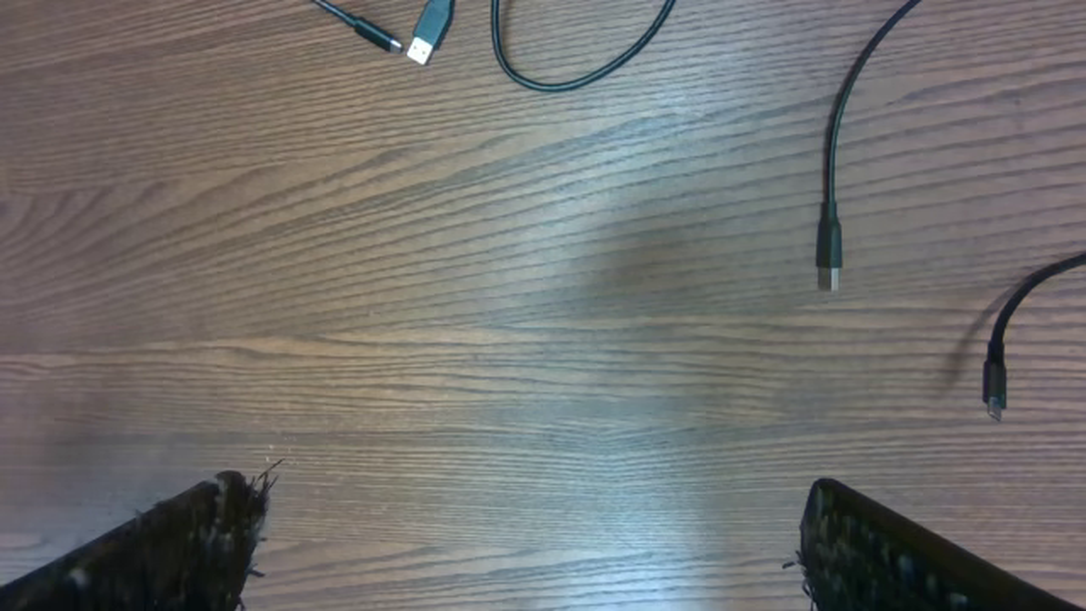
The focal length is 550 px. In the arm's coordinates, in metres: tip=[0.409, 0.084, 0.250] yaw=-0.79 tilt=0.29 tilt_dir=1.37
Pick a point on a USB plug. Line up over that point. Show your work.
USB plug: at (435, 28)
Where the gripper would land: (609, 284)
Offset right in the picture ~ -0.108 m
Offset up in the picture ~ 0.155 m
Picture right, in the arm's axes = (cos(yaw), sin(yaw)) = (cos(-0.79), sin(-0.79)) = (0.704, -0.710)
Picture up, in the arm's axes = (-sin(yaw), cos(yaw)) = (0.710, 0.704)
Move = offset right * picture right + offset up * picture up = -0.108 * (0.704, -0.710) + 0.155 * (0.710, 0.704) = (0.034, 0.186) m
Target = tip + move = (0.409, 0.084) + (0.034, 0.186) = (0.443, 0.270) m
Length of the move = sqrt(0.034**2 + 0.186**2) = 0.189 m
Lined up to begin with (within 0.02 m)? 0.189 >= 0.02, so no
